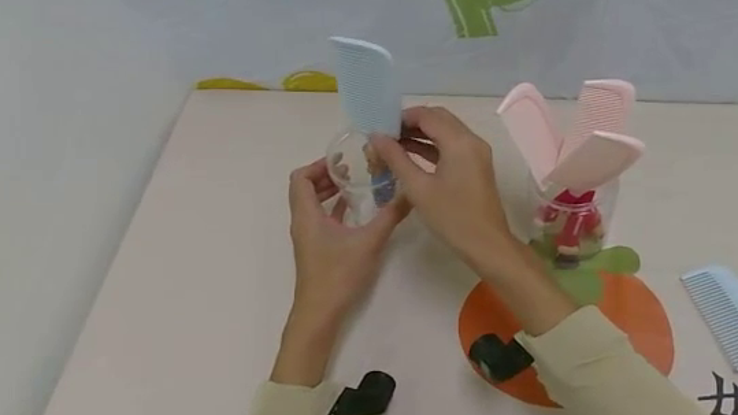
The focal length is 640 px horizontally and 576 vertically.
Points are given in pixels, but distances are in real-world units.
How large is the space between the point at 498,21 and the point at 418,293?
0.288 m

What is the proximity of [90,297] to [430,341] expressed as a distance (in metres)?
0.320

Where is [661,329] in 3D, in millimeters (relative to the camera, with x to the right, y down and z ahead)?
(249, 117, 521)

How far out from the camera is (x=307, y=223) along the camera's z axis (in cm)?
54.5

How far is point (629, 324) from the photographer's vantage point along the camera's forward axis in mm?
530

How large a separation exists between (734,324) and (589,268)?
13.4 centimetres

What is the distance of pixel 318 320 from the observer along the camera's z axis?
20.10 inches

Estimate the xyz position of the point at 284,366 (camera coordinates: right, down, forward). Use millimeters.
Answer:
(-57, 125, 498)

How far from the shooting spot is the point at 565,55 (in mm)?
592

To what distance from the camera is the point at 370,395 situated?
0.511 meters

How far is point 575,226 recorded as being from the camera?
0.542 meters

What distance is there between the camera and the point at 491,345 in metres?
0.468

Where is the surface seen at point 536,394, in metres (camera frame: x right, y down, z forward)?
(0.116, 0.143, 0.442)

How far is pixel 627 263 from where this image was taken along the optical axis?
1.793 ft

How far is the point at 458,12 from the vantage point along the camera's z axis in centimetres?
58.3
